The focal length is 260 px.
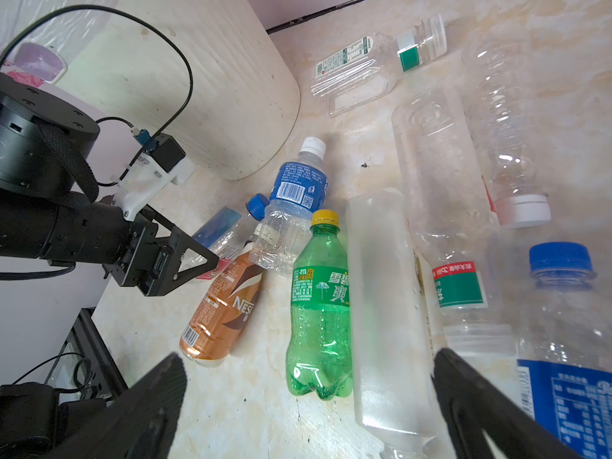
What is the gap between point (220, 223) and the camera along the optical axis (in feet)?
1.196

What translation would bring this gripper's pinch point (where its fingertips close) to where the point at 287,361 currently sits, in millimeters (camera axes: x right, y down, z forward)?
(-17, 62, 137)

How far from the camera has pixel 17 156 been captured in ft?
0.591

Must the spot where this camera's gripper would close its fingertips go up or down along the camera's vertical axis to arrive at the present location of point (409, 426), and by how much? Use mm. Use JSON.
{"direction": "down", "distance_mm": 71}

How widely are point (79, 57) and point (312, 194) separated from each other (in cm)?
25.7

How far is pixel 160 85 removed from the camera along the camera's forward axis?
28.0 centimetres

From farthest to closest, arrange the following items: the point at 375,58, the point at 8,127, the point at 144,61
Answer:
the point at 375,58 > the point at 144,61 > the point at 8,127

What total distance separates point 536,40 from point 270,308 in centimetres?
39.7

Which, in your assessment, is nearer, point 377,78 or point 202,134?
point 377,78

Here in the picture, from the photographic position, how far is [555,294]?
165 millimetres

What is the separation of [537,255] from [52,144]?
1.149 ft

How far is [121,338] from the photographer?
19.36 inches

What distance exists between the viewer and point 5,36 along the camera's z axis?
22.0cm

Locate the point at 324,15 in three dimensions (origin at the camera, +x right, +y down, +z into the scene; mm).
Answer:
(35, -383, 474)

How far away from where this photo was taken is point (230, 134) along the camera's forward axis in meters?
0.357

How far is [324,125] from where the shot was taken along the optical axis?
0.379m

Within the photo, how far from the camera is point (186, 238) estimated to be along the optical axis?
27.8 centimetres

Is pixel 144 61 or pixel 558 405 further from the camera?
pixel 144 61

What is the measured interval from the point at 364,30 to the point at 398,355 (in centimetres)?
43.8

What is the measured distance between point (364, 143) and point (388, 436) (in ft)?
0.914

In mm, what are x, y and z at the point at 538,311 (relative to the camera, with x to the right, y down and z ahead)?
(148, 49, 165)

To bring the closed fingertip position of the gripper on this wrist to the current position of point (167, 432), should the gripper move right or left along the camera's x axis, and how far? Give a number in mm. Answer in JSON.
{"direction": "left", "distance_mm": 45}

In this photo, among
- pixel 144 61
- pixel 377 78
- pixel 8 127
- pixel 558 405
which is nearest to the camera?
pixel 558 405

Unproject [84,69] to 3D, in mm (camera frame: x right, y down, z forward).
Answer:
(-221, -149, 251)

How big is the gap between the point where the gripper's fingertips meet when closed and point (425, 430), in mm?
123

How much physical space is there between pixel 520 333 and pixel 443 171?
11.6 centimetres

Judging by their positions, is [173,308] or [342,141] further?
[173,308]
